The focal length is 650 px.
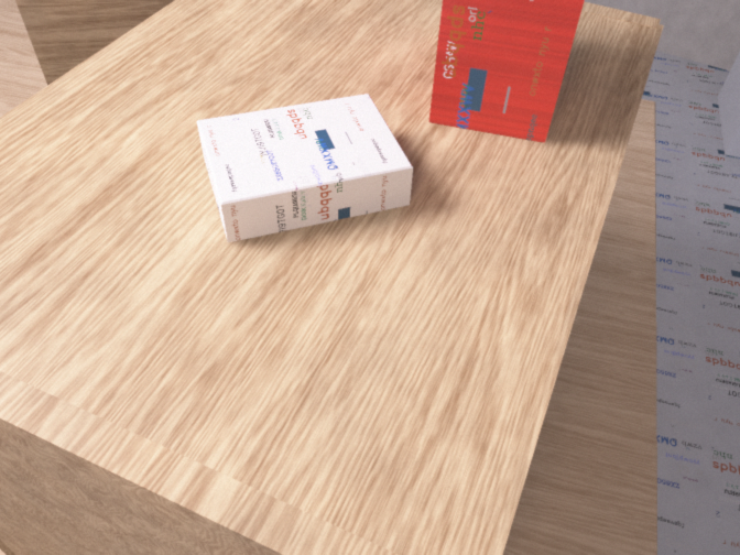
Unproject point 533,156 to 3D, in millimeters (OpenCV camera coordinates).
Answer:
(90, -66, 357)

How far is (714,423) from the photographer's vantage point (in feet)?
5.055

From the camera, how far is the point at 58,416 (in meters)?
0.243

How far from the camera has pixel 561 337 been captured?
0.900 ft

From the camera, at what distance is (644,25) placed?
46.5 cm

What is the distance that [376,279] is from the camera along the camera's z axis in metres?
0.294

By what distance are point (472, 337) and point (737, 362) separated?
1.670 meters

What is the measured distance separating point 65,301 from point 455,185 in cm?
19.2

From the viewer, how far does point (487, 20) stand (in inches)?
12.72

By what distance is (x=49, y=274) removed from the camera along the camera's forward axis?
29.0cm

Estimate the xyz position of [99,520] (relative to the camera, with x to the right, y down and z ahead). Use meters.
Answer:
(-0.120, 0.108, 0.293)

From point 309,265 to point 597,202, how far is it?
0.501 ft

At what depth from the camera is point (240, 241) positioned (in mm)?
307

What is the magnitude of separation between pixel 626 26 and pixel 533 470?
417 millimetres

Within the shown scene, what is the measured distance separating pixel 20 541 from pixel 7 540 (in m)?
0.034

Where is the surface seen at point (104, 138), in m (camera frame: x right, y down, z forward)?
(-0.144, -0.075, 0.356)

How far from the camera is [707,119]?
7.883 feet
